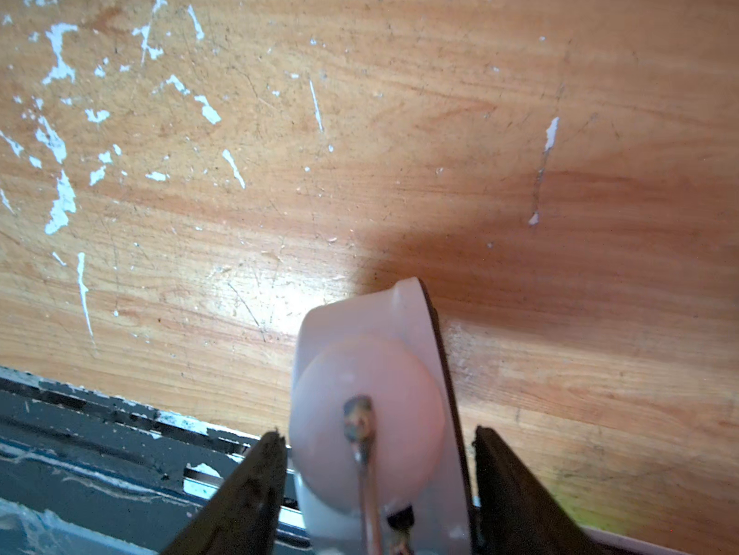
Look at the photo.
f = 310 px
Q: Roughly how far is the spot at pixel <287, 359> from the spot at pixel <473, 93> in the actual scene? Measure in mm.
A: 159mm.
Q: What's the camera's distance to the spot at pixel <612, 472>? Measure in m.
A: 0.164m.
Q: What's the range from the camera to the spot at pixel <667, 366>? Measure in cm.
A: 14.6cm.
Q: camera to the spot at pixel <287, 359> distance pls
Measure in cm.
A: 18.2cm.
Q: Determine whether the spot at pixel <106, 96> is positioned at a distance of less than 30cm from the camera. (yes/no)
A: Yes.
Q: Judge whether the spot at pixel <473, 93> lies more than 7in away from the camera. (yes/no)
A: No.
